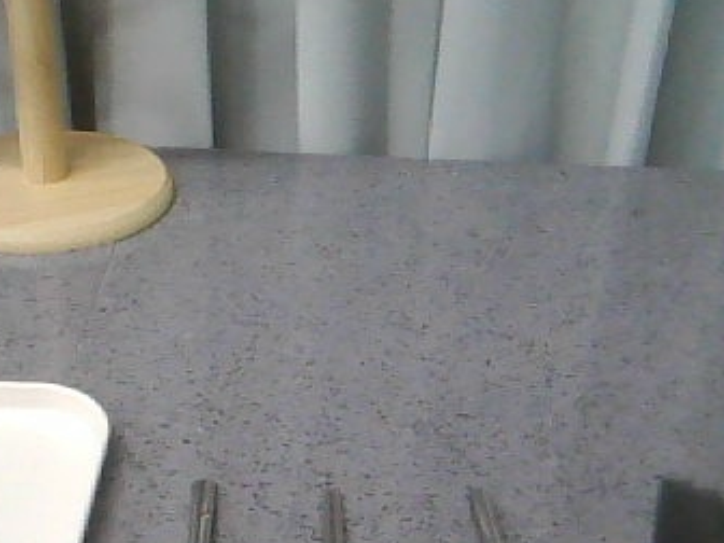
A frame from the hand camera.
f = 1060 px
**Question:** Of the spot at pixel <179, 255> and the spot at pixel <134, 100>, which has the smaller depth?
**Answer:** the spot at pixel <179, 255>

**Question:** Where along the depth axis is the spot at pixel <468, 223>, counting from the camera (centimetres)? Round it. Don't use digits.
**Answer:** sixty-three centimetres

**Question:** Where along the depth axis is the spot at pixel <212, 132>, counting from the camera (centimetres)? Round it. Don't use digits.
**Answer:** seventy centimetres

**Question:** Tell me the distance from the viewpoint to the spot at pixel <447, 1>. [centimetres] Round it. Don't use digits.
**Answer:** sixty-seven centimetres

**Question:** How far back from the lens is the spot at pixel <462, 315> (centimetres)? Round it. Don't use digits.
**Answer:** fifty-three centimetres

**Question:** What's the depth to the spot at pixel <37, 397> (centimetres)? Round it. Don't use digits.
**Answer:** forty-three centimetres

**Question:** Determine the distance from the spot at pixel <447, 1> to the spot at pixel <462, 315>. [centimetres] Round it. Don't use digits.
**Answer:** twenty-three centimetres

